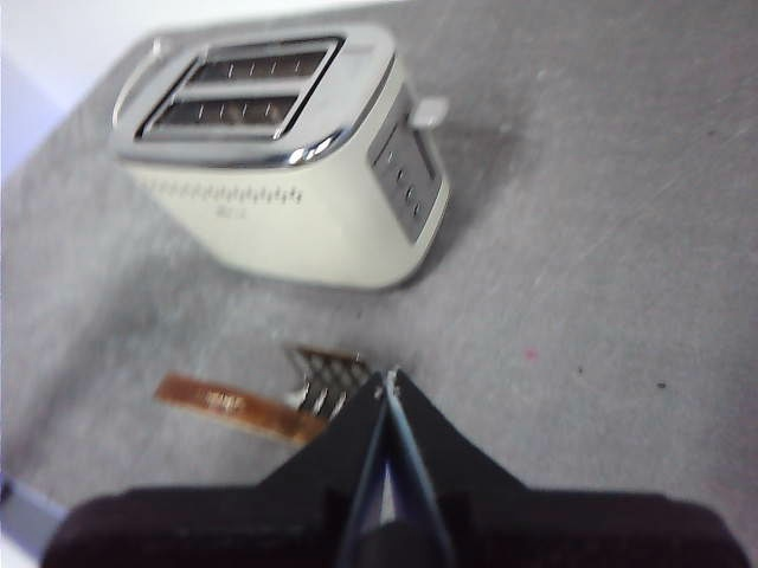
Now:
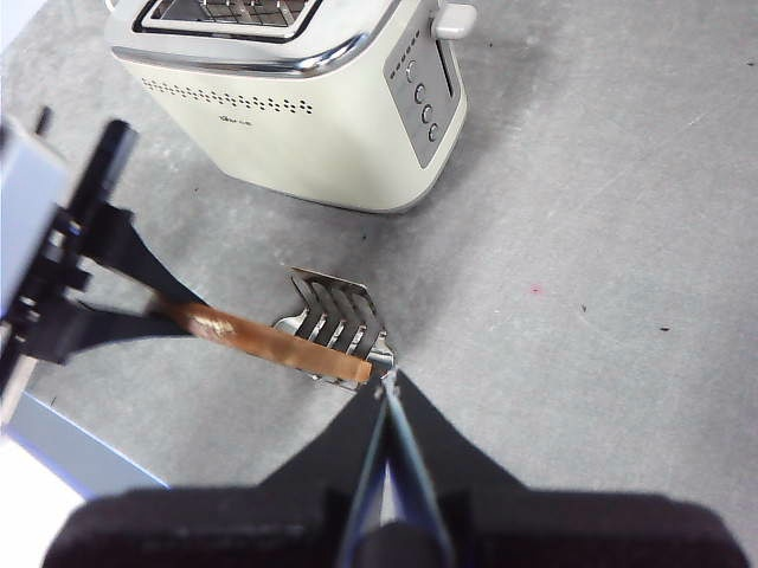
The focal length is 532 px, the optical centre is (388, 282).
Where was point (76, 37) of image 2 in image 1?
[84, 151]
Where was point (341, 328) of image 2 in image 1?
[342, 402]
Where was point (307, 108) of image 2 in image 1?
[297, 197]
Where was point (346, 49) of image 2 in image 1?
[329, 141]
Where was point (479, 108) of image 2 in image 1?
[461, 190]
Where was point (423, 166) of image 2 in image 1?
[411, 243]
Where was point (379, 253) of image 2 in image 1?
[375, 330]
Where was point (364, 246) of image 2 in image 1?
[359, 323]
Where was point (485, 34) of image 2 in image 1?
[460, 126]
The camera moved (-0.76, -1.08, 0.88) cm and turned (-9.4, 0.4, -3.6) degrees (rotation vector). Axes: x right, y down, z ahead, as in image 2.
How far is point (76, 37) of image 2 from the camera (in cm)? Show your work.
In image 1: (84, 151)
Lens distortion: small
Corrected for the turn = (84, 151) rotated by (9.4, -0.4, 3.6) degrees = (73, 32)
Disparity in y = 32 - 37 = -5 px, too small to triangulate
Depth ≈ 78.4 cm
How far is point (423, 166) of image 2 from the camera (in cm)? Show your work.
In image 1: (411, 243)
Lens distortion: small
Corrected for the turn = (411, 243) rotated by (9.4, -0.4, 3.6) degrees = (413, 155)
Disparity in y = 155 - 166 = -11 px
Pixels from centre = 155 - 282 = -127 px
Depth = (focal length * move down - pixels from centre * move ahead) / disparity = (532 * (-1.08) - (-127) * 0.88) / (-11) = (-574.56 - (-111.76)) / (-11) = -462.8 / (-11) = 42.1 cm
